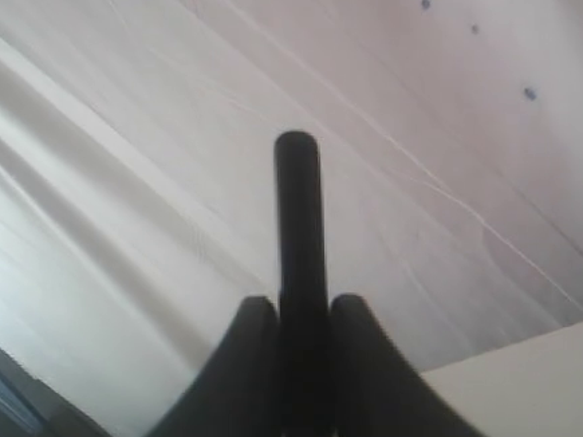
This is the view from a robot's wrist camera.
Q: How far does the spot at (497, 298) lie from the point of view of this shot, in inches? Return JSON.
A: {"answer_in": 27}
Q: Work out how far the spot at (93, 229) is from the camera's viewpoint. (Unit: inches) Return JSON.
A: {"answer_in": 46}
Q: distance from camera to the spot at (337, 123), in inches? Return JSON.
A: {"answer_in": 25}
